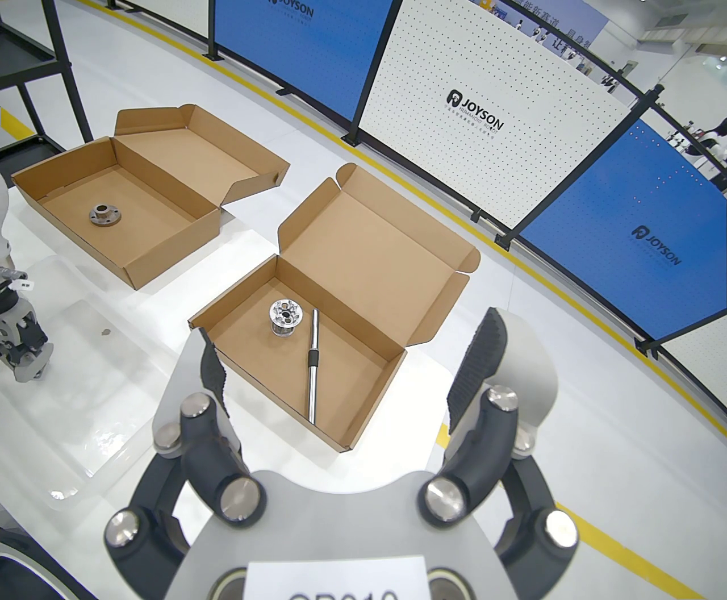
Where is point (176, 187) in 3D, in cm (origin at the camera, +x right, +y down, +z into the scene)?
(-37.4, -23.5, 54.5)

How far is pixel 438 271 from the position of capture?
1.799 feet

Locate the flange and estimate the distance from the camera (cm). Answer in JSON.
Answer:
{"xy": [103, 217], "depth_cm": 49.9}

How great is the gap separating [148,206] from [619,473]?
6.727ft

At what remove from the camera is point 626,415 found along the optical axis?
1385mm

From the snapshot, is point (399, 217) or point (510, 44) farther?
point (510, 44)

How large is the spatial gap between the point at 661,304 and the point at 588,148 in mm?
1074

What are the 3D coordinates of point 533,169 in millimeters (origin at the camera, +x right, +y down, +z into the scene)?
(948, -724, 1445)

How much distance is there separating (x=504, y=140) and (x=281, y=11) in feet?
4.752

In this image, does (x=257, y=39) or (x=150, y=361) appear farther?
(x=257, y=39)

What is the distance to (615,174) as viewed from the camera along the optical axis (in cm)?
126.1

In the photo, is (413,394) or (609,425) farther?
(609,425)

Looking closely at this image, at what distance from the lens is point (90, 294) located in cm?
44.1

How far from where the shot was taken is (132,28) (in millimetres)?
1633

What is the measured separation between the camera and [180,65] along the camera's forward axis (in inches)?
60.86

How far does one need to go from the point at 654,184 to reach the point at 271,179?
5.780 ft

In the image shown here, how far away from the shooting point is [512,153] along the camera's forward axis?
1441 millimetres

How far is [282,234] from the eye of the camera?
50.0cm
